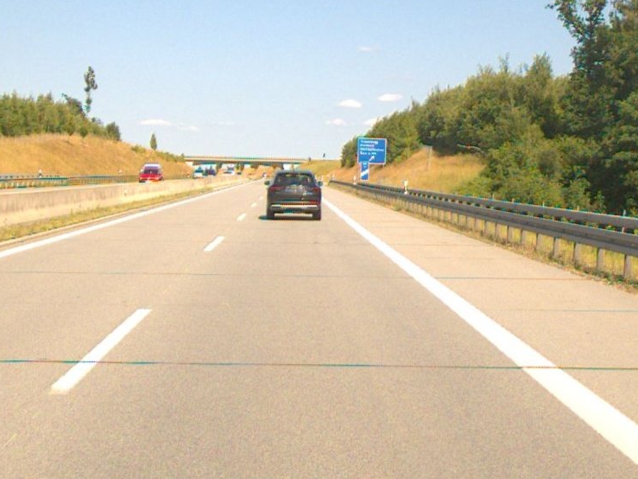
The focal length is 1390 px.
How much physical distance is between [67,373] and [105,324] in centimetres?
329

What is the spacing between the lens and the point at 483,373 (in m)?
11.0

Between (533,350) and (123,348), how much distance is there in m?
3.60

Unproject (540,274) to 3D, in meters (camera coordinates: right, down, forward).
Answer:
(3.47, 0.52, 21.83)

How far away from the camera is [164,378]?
10465mm

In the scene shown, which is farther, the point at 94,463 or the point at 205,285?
the point at 205,285

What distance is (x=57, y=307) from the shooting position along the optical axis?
15.8 meters

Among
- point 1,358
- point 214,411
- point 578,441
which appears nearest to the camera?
point 578,441

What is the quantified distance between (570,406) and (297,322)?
5.42 meters

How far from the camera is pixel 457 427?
340 inches

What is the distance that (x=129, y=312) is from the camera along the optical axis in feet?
50.2

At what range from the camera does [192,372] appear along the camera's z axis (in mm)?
10836

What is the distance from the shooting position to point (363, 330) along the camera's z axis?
13.7 metres

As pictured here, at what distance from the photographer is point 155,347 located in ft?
40.4

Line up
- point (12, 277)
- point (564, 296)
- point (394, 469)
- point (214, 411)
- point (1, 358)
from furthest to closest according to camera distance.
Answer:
point (12, 277) > point (564, 296) > point (1, 358) > point (214, 411) > point (394, 469)

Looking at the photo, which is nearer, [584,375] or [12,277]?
[584,375]

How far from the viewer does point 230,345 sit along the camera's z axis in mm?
12385

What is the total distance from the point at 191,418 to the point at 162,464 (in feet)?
4.73

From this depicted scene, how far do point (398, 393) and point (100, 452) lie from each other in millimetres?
2753

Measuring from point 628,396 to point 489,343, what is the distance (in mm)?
3126

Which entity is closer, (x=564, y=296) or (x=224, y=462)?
(x=224, y=462)

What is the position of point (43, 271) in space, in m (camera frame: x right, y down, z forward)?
(-4.18, 0.46, 21.23)

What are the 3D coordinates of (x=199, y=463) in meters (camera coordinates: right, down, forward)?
(-0.63, 1.12, 7.43)
